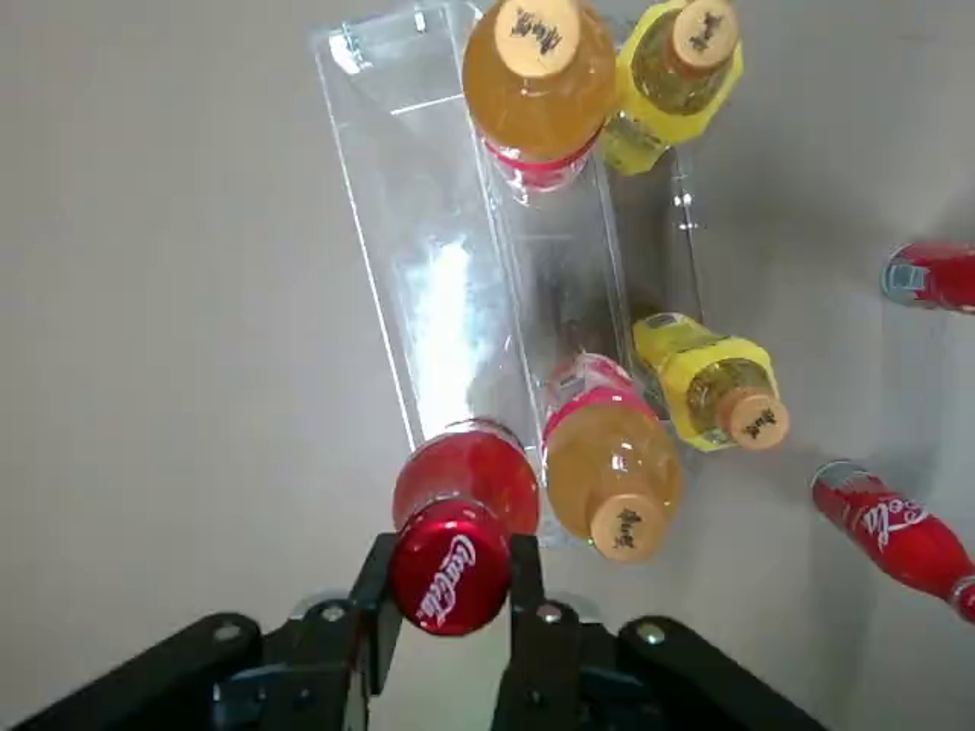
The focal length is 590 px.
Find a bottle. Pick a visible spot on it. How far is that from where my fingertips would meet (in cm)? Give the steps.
Where the fingertips would meet: at (458, 565), depth ≈ 15.6 cm
Bottle: at (716, 379), depth ≈ 32.3 cm
Forward = object depth − fingertip depth = 32.3 − 15.6 = 16.7 cm
Right of the fingertips ≈ 13.2 cm
Down from the fingertips ≈ -4.7 cm
Distance = √(forward² + right² + down²) = √(16.7² + 13.2² + (-4.7)²) = 21.8 cm
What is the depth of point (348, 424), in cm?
54.4
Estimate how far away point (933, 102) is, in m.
0.45
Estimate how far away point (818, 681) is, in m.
0.56
